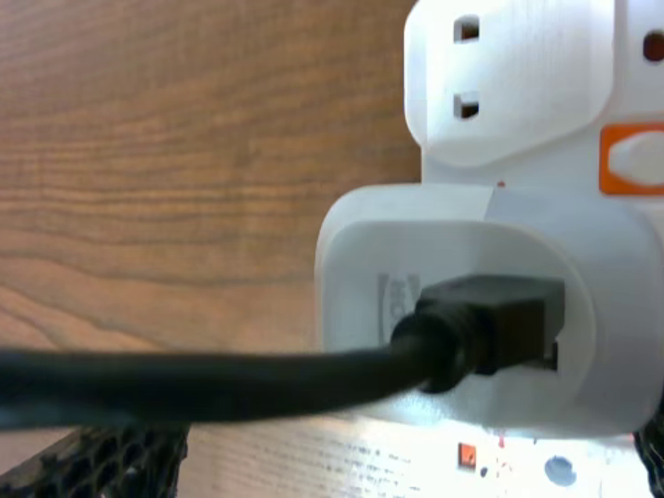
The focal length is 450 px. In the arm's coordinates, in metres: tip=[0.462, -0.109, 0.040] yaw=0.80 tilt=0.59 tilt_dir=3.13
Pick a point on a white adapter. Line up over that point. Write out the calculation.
White adapter: pixel (411, 235)
Going straight down, the gripper lands at: (454, 356)
Offset right in the picture ≈ 0.010 m, ignoring height (the point only appears left of the landing spot because of the viewpoint)
Offset up in the picture ≈ 0.037 m
Picture right, in the arm's axes = (cos(yaw), sin(yaw)) = (cos(0.80), sin(0.80)) = (0.697, 0.717)
Picture up, in the arm's axes = (-sin(yaw), cos(yaw)) = (-0.717, 0.697)
Move = offset right · picture right + offset up · picture up = 0.010 · (0.697, 0.717) + 0.037 · (-0.717, 0.697) = (-0.020, 0.033) m
Goal = tip + move = (0.462, -0.109) + (-0.020, 0.033) = (0.442, -0.076) m
Length of the move = √((-0.020)² + 0.033²) = 0.039 m
Lined up already (within 0.02 m)? 0.039 ≥ 0.02, so no
